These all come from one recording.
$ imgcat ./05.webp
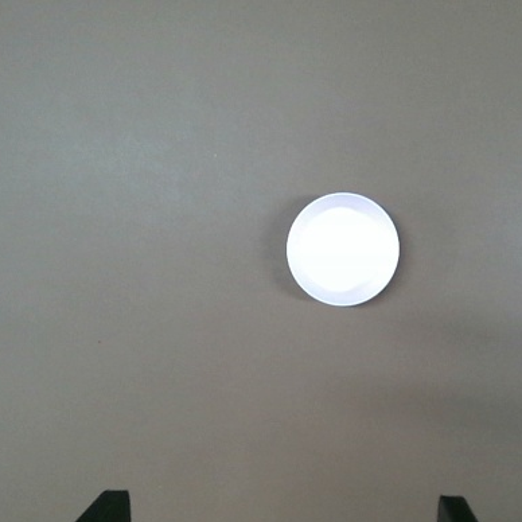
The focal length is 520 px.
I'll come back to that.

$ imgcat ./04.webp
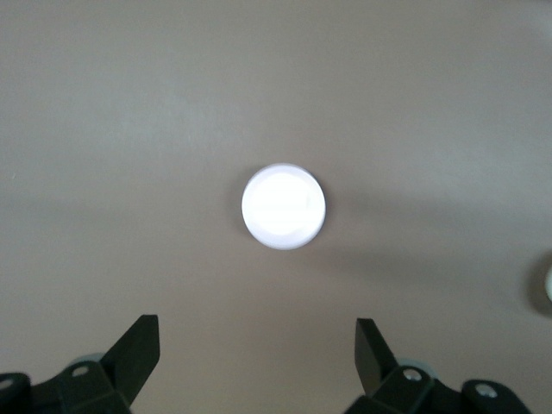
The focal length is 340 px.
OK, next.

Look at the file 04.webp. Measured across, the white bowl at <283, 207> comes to 124 millimetres.
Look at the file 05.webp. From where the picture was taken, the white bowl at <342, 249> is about 583 millimetres away.
